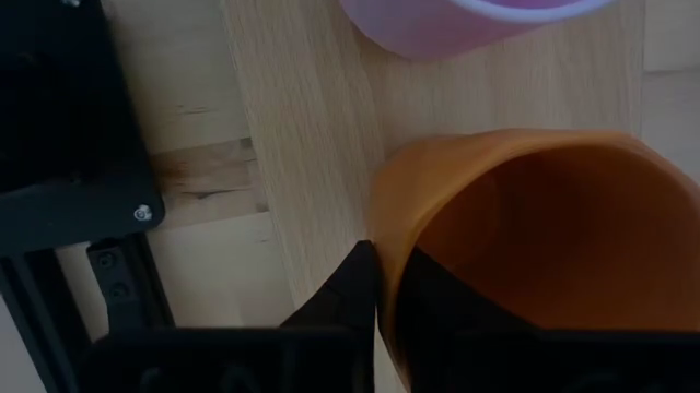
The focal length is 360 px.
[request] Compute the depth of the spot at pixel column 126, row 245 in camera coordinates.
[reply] The camera is 19.7cm from the spot at pixel column 126, row 245.
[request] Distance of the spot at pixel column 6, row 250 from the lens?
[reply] I'd estimate 18.9cm.
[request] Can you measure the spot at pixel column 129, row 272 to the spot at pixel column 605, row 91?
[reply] Roughly 27.2cm.
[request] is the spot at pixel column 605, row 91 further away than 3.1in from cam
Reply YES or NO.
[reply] YES
